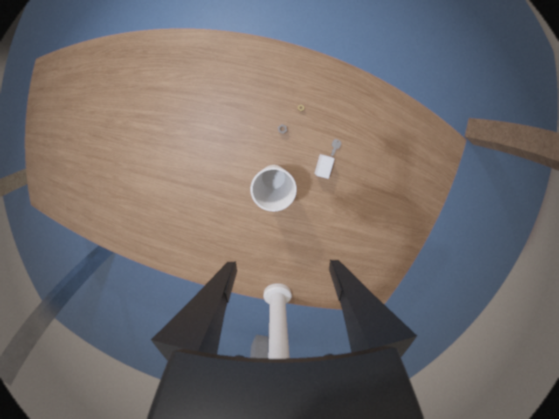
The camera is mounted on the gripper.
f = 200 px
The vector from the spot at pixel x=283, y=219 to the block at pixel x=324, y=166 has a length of 6.9 inches.
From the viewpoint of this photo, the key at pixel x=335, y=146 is 18.1 inches away.
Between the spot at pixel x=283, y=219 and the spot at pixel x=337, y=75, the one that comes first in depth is the spot at pixel x=337, y=75.
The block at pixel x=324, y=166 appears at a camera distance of 18.0 inches.
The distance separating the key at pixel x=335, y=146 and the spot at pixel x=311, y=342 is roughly 80.0 inches.
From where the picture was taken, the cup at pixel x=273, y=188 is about 19.5 inches away.
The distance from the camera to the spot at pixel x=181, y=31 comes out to 13.0 inches.
